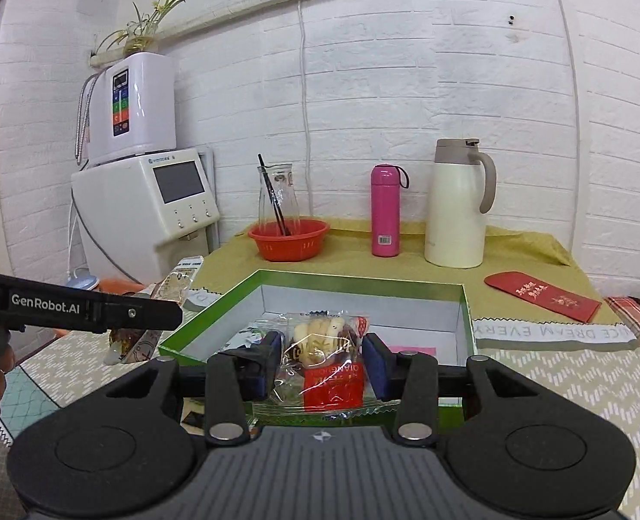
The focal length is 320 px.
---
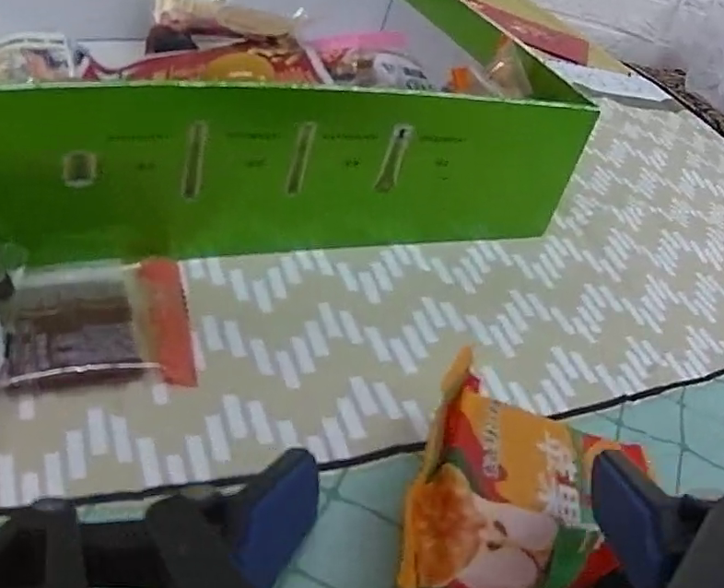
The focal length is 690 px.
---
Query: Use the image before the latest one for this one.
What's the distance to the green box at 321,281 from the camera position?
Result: 42.6 cm
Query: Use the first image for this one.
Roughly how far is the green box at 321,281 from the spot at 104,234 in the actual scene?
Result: 74.4 cm
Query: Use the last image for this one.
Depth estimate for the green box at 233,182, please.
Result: 22.9 cm
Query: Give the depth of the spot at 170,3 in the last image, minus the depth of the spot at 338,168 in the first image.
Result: -41.9 cm
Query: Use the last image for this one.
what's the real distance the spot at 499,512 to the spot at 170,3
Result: 31.8 cm
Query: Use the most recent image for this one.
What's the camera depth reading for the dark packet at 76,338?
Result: 19.5 cm
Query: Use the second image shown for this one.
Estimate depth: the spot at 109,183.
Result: 21.0 cm
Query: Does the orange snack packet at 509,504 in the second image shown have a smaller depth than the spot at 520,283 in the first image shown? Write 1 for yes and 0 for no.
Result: 1
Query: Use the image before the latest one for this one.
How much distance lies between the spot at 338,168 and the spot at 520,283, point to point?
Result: 49.0 cm
